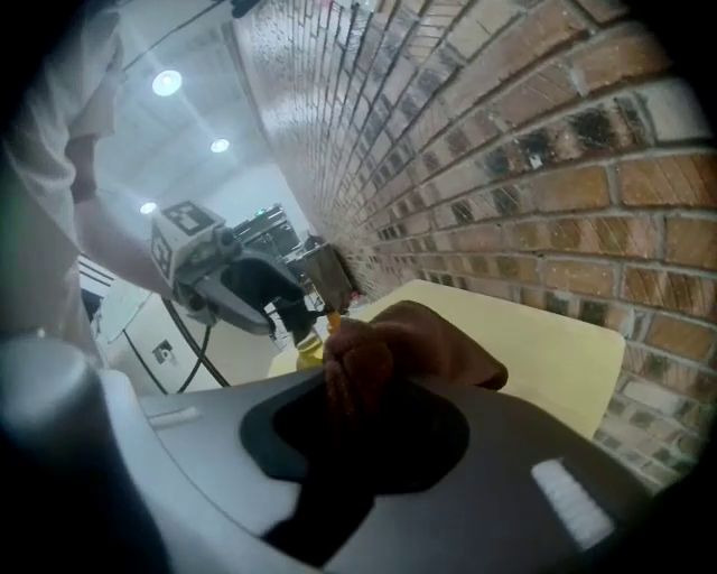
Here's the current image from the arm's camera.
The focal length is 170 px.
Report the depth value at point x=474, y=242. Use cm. 31.3 cm.
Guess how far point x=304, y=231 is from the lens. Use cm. 501.2 cm.
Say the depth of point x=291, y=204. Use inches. 187.7 in.
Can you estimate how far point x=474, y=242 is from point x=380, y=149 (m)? 0.357 m.
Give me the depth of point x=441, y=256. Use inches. 17.2 in.
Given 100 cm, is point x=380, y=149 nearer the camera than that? Yep.
